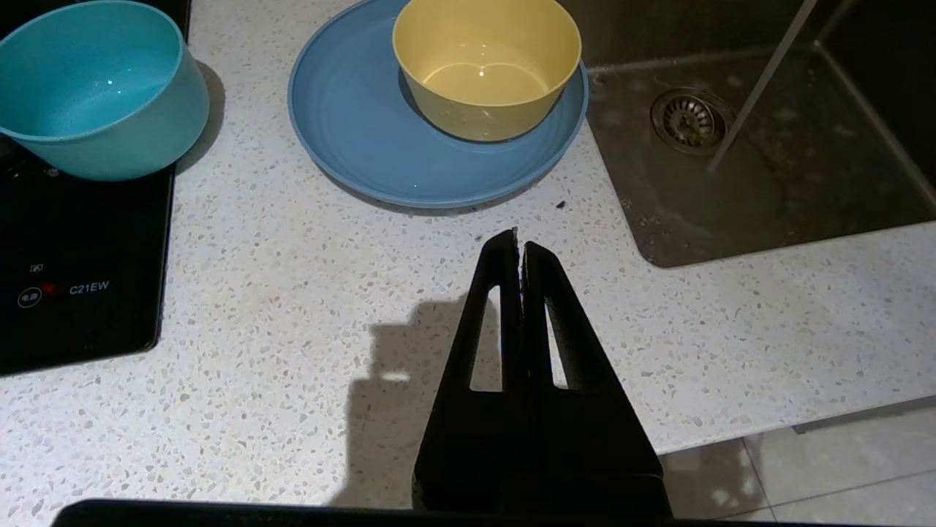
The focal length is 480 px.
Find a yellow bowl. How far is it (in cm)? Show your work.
Position in the image: (488, 52)
Opposite edges: (403, 70), (575, 70)
Span in pixels = 575 - 403 = 172 px
Real span ≈ 11.4 cm
Distance = focal length * real span / span in pixels = 480 * 11.4 / 172 = 31.8 cm
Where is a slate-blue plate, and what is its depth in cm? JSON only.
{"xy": [368, 137], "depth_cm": 32.0}
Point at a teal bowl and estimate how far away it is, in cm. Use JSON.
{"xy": [102, 85], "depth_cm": 32.4}
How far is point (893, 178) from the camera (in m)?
0.594
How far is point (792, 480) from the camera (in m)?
0.948
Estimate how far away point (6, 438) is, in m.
0.242
